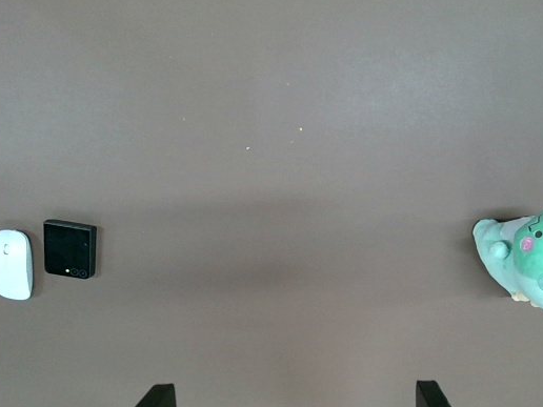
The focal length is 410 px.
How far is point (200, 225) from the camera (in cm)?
61.4
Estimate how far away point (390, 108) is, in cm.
56.7
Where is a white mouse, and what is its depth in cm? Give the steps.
Location: (11, 266)
Opposite edges: (10, 230), (10, 298)
Apparent size = 298 − 230 = 68 px
Real size ≈ 10.8 cm
Distance = focal length × real size ÷ apparent size = 410 × 10.8 ÷ 68 = 65.1 cm
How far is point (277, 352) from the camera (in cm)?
66.4
